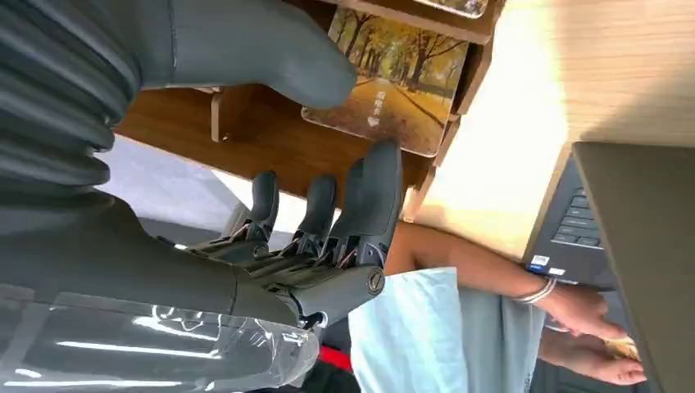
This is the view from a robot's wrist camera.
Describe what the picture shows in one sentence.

A dark grey robotic hand reaches toward a wooden shelf holding an autumn tree picture, while a person wearing a bracelet sits nearby with their hands by a laptop.

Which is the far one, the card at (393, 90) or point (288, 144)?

Between the card at (393, 90) and point (288, 144), the object deeper in the scene is point (288, 144).

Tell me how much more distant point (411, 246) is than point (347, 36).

Compared with point (347, 36), point (411, 246) is farther from the lens by 11.9 in.

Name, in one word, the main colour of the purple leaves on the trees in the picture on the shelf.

Yellow

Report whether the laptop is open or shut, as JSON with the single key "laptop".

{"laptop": "open"}

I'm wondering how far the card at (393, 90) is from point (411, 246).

A straight line from point (411, 246) to the card at (393, 90) would be 13.0 in long.

